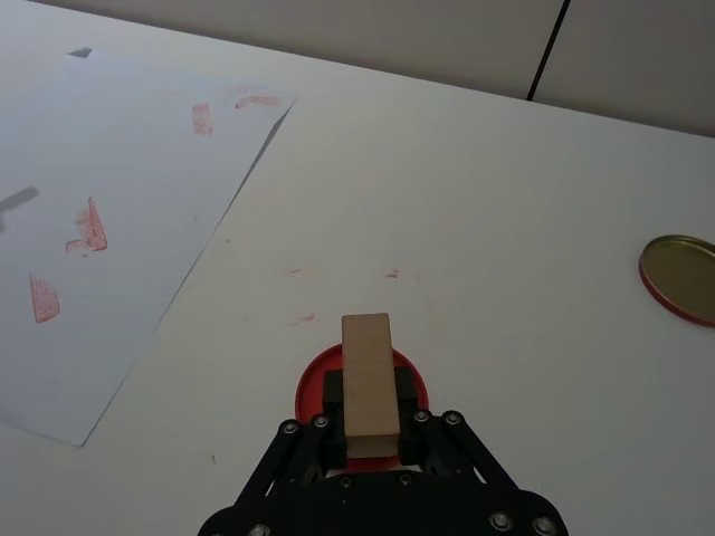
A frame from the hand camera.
Question: Tell me how far into the scene the paper located at <123, 179> sits, measured from the camera. In inches, please. Tell me briefly.
Answer: 11.9 in, roughly.

Question: Tell me how far into the scene point <373, 491> sits, measured from the camera. In inches, please. Tell me briefly.
Answer: 4.2 in, roughly.

Question: Tell me how far into the scene the white table located at <469, 201> sits, measured from the camera. In inches, please. Tell me briefly.
Answer: 12.1 in, roughly.

Question: Tell me how far into the scene the round gold lid located at <679, 279> sits, measured from the camera. In inches, please. Tell me briefly.
Answer: 10.5 in, roughly.

Question: Tell me how far into the scene point <625, 218> sits, measured from the camera. In inches, please. Tell me briefly.
Answer: 12.0 in, roughly.

